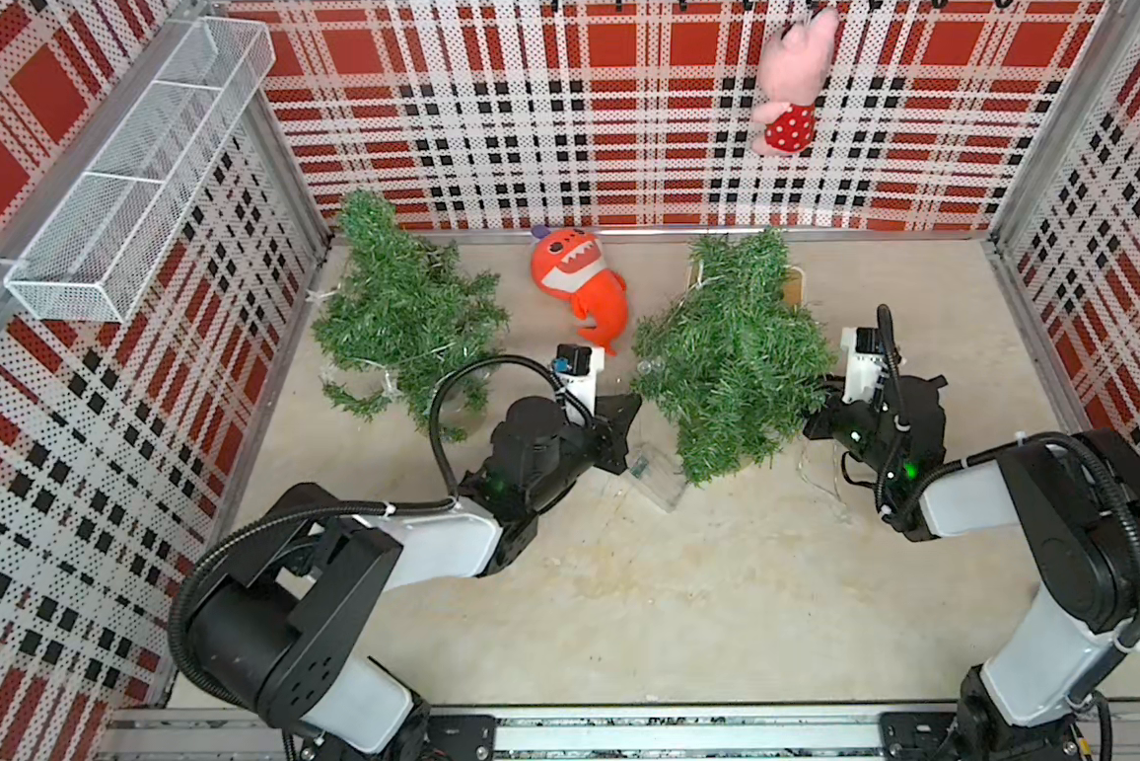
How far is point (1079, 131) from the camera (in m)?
1.070
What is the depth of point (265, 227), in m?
1.125
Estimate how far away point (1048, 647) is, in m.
0.569
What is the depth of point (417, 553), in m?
0.549
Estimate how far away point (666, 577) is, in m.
0.869
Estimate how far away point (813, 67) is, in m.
0.952
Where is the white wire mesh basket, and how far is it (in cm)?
(211, 72), 90.0 cm
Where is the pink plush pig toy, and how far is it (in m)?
(791, 81), 0.953 m
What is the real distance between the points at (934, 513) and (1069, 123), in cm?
69.1
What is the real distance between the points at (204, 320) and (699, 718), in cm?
78.7
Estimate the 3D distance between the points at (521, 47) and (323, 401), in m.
0.544
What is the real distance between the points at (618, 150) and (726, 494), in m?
0.568
